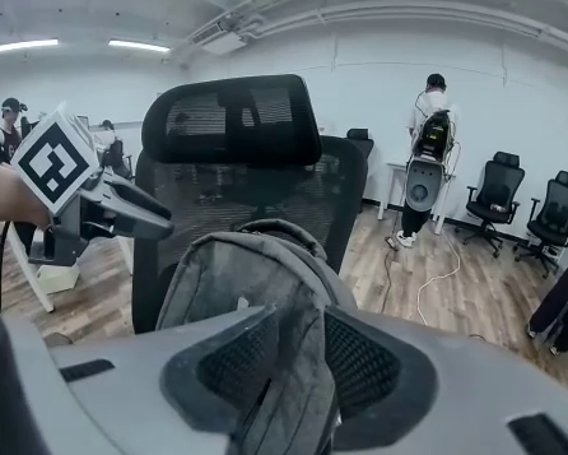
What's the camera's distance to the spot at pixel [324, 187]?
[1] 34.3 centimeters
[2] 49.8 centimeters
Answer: 1
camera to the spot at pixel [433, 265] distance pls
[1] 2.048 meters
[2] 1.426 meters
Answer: 2
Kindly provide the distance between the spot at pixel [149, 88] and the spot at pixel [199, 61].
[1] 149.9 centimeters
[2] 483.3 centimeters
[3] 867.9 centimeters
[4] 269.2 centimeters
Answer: 1
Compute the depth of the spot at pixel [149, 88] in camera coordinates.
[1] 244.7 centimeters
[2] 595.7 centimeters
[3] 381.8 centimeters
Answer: 3
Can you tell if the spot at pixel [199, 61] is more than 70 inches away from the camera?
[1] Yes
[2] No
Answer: 1
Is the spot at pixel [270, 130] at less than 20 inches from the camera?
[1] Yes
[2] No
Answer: 1
